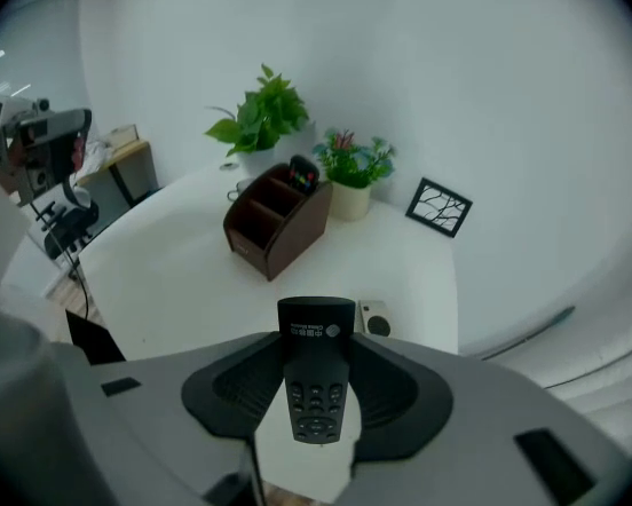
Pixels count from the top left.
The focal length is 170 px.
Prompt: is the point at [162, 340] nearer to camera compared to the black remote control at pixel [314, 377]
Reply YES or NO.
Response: NO.

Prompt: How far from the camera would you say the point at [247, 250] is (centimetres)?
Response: 25.3

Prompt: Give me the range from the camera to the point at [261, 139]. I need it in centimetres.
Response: 36.6

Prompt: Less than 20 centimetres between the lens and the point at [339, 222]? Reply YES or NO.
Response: NO.

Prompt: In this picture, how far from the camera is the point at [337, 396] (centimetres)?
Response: 9.9

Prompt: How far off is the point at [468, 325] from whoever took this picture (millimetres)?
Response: 570

